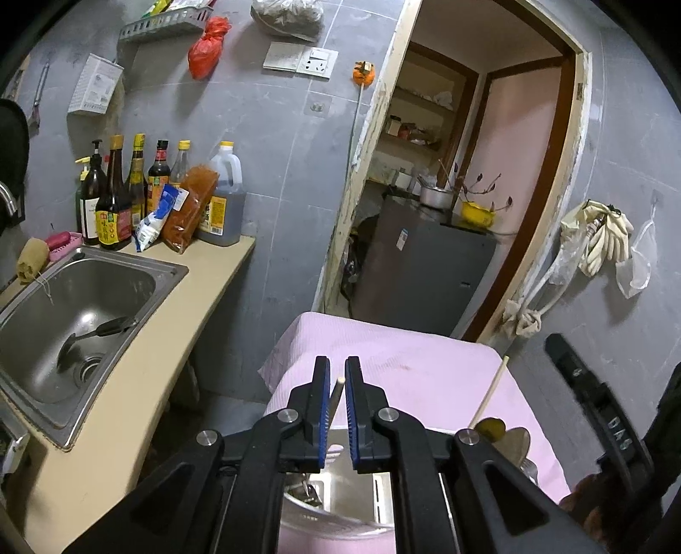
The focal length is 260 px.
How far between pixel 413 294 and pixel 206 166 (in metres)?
1.07

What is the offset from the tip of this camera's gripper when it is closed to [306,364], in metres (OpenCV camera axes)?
(-0.042, 0.059, 0.230)

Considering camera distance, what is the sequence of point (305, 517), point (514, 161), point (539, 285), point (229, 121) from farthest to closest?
1. point (514, 161)
2. point (539, 285)
3. point (229, 121)
4. point (305, 517)

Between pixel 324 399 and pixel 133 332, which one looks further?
pixel 133 332

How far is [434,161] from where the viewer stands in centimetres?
177.0

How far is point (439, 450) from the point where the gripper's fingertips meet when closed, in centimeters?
7.4

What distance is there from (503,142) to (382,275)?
1147 millimetres

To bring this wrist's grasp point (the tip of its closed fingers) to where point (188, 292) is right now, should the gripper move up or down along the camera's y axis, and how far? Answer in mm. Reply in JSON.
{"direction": "up", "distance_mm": 43}

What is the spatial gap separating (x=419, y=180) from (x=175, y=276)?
4.452 feet

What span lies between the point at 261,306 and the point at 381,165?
1.54 meters

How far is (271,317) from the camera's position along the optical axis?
0.83 meters

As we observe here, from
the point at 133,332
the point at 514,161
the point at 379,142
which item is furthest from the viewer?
the point at 379,142

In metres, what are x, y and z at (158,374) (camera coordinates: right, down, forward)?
(-0.225, 0.098, 0.266)

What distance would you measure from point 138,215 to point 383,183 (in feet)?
5.44

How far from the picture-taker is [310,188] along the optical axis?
634mm

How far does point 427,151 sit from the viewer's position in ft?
5.71

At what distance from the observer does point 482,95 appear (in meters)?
1.27

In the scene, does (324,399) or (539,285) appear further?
(539,285)

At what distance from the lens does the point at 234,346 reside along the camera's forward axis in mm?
892

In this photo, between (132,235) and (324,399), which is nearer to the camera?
(324,399)

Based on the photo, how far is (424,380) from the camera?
1.292 ft

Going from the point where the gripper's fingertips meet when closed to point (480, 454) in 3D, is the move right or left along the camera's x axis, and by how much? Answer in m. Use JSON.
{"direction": "right", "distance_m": 0.040}

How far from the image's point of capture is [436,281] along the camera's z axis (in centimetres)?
123.7

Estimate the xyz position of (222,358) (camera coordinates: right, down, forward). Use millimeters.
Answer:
(-434, 234, 919)

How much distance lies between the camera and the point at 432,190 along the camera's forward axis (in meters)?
1.30

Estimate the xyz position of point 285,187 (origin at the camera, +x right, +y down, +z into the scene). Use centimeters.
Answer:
(-13.0, -28.3, 62.6)

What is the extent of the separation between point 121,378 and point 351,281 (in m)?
1.64
